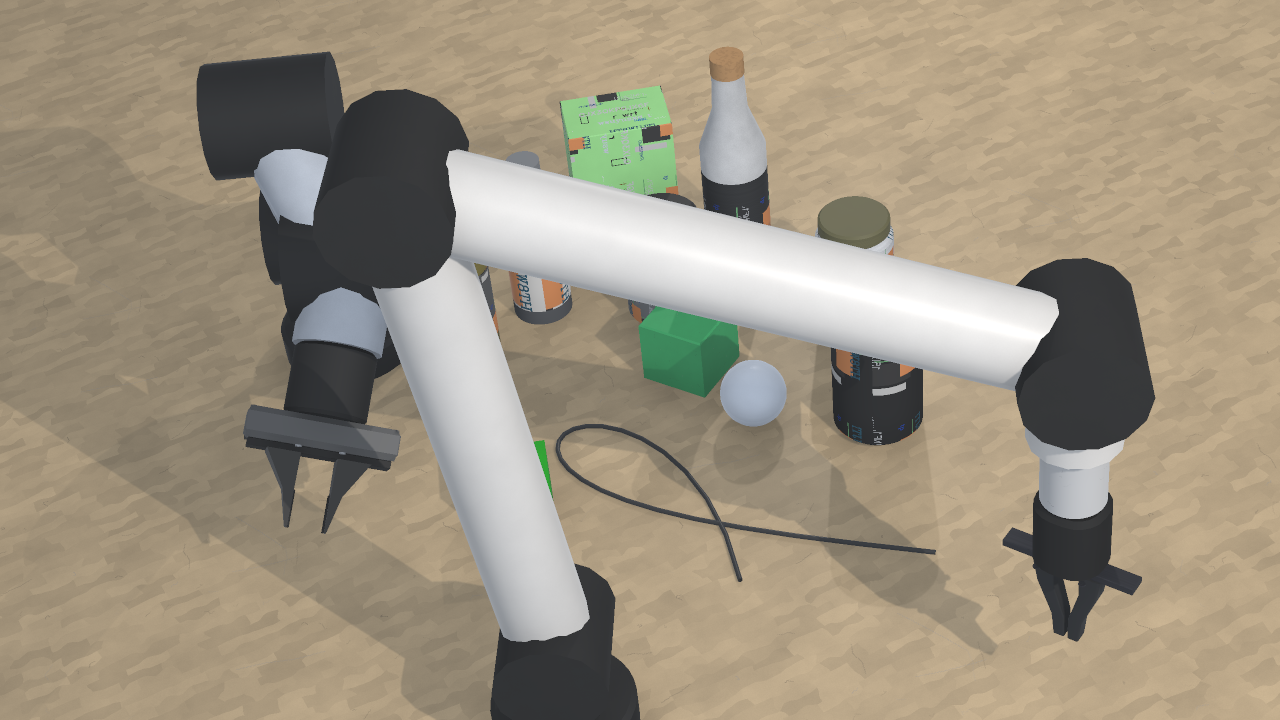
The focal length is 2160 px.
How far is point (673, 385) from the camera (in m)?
1.892
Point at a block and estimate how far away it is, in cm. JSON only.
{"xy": [687, 350], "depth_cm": 185.4}
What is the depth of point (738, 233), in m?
1.301
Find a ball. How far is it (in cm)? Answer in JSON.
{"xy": [753, 393], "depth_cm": 181.0}
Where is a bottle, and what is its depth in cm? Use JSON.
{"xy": [733, 145], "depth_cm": 190.3}
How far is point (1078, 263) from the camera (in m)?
1.360
